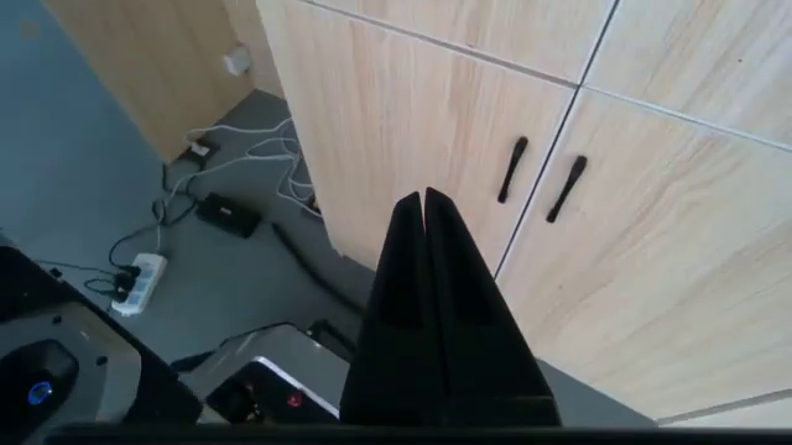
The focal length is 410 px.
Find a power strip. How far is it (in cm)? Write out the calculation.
Position in the image: (152, 263)
Edge pixels: (123, 316), (154, 255)
Apparent span = √((154 − 123)² + (316 − 255)²) = 68 px
Physical span ≈ 19.4 cm
Distance from the camera = focal length × physical span / apparent span = 410 × 19.4 / 68 = 117.0 cm
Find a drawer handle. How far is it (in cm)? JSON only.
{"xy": [582, 161], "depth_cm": 50.0}
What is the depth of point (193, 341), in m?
1.177
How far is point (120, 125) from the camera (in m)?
1.527
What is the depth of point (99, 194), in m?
1.402
